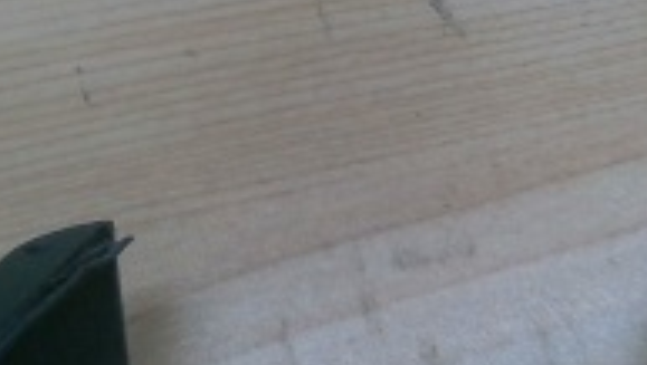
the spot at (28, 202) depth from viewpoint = 11.5 centimetres.
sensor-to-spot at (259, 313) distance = 10.5 centimetres.
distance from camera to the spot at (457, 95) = 12.3 centimetres.
